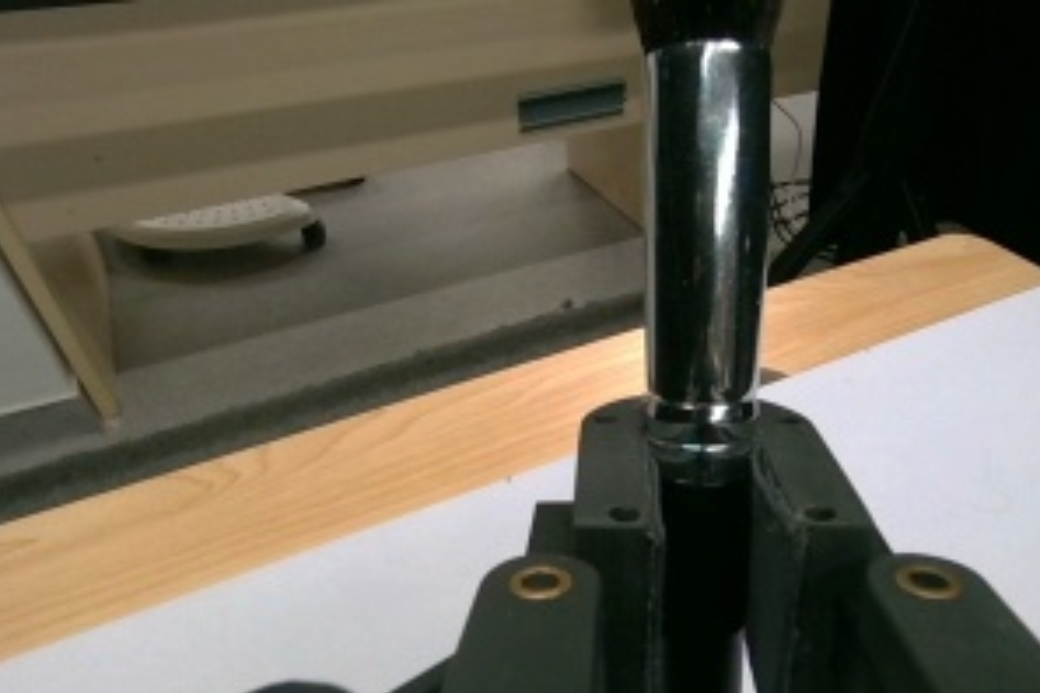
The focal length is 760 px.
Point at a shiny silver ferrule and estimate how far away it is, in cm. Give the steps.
Pixel: (709, 75)
Edges: (649, 250), (765, 250)
Size in pixels = 765 − 649 = 116 px
True size ≈ 1.4 cm
Distance = focal length × true size / size in pixels = 760 × 1.4 / 116 = 9.2 cm
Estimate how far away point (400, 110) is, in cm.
124.1
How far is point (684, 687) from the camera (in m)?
0.094
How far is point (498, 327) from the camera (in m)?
1.493
